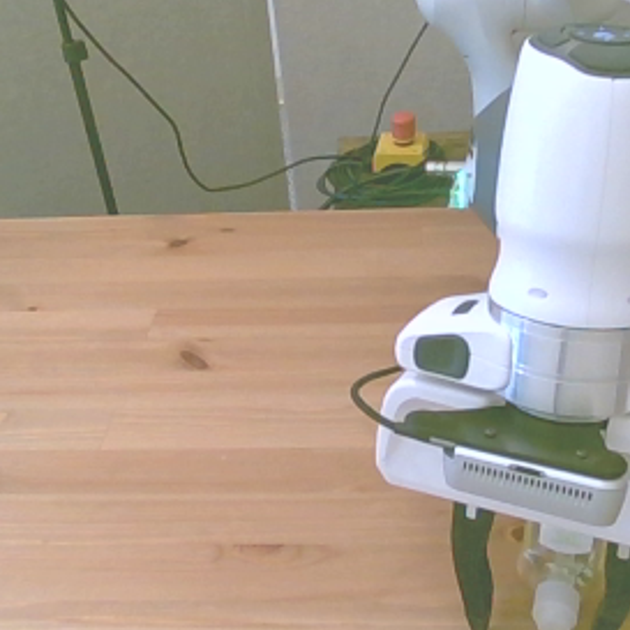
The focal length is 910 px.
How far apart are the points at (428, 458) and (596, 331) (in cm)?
13.3
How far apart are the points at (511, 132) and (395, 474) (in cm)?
20.8
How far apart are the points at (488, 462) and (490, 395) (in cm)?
4.3
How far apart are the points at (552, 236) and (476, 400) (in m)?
0.10
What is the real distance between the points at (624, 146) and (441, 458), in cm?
20.1
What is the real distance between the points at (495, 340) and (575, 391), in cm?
4.5
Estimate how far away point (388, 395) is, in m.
0.49
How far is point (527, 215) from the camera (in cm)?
41.7
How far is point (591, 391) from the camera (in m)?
0.43
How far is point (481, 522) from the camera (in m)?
0.51
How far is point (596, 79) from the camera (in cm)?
39.2
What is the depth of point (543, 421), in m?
0.45
